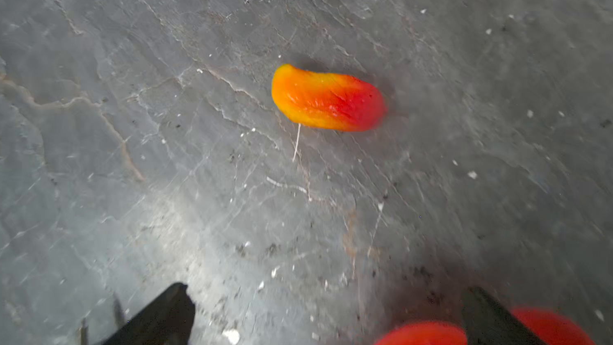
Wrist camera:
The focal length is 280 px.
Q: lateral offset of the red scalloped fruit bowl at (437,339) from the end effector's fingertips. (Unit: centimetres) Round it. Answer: Right 7cm.
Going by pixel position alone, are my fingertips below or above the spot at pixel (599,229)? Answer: Below.
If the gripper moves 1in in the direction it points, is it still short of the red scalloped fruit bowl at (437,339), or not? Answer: Yes.
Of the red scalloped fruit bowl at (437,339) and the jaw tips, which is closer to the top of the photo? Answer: The jaw tips.
